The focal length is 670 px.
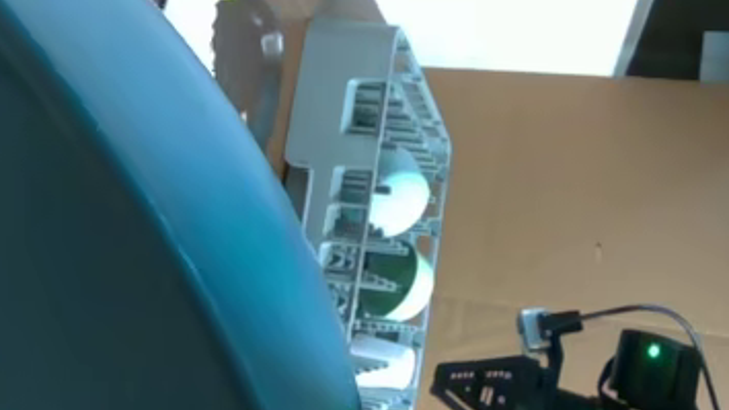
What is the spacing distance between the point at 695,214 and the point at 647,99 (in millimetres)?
206

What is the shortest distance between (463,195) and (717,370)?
1.613 ft

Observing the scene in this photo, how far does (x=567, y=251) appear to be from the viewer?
3.711ft

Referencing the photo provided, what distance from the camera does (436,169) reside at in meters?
1.081

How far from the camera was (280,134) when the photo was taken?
688mm

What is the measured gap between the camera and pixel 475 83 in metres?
1.206

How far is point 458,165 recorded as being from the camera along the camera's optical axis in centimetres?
119.5

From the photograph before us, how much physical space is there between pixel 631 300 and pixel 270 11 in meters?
0.780

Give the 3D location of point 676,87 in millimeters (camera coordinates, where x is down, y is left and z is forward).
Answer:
(-197, -521, 1126)

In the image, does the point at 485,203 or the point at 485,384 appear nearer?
the point at 485,384

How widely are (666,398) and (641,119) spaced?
66.2 cm

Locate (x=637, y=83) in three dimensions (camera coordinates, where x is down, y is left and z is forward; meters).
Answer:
(-0.207, -0.462, 1.141)

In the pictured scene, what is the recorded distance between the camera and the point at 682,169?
1.108 metres

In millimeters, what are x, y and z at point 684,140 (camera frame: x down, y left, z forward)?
(-106, -528, 1112)

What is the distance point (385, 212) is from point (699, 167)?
0.592 meters

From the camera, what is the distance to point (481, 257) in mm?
1163

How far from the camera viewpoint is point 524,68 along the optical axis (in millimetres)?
1199

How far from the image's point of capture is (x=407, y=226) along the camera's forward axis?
0.873m

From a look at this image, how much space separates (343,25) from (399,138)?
226 millimetres
